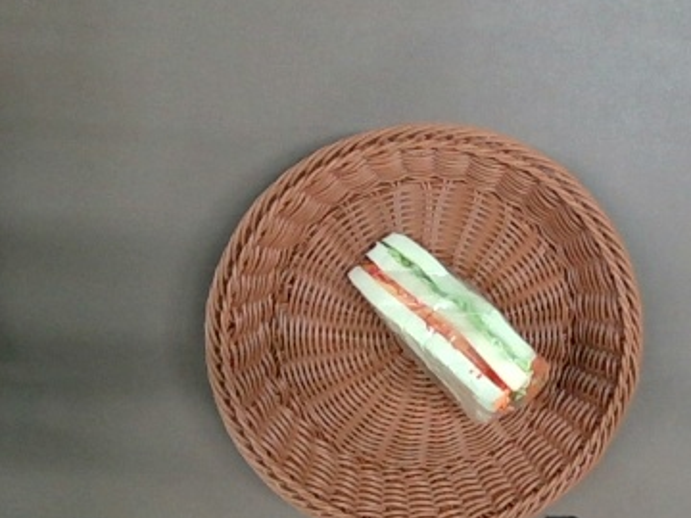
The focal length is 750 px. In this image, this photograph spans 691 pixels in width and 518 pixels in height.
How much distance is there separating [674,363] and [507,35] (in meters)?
0.276

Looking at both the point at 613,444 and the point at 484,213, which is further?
the point at 613,444

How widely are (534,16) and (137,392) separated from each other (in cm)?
39.2

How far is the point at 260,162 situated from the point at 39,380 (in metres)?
0.230

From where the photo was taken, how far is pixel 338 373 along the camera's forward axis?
54.4cm

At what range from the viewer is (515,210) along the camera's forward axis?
517 mm

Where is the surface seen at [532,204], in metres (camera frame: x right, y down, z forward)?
(0.129, -0.037, 0.502)

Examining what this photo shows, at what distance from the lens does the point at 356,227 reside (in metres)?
0.524

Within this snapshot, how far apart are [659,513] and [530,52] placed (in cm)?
37.5

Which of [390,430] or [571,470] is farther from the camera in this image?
[390,430]

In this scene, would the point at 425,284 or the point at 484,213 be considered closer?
the point at 425,284

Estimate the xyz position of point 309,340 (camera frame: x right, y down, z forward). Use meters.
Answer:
(-0.024, 0.059, 0.539)

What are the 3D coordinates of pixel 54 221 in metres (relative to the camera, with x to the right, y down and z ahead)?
(-0.201, -0.026, 0.542)

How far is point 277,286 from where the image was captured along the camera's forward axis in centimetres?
53.1

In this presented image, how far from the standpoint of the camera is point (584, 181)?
0.524m

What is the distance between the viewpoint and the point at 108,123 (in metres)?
0.528

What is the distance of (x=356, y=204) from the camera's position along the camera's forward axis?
52.1cm

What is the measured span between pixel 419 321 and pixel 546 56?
20.6 cm

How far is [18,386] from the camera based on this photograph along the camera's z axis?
0.567 meters

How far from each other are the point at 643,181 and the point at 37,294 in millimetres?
443

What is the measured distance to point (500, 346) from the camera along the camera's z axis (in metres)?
0.434

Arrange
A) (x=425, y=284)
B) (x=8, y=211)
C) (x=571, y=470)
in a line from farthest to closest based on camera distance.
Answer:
1. (x=8, y=211)
2. (x=571, y=470)
3. (x=425, y=284)

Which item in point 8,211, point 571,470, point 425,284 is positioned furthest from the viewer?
point 8,211
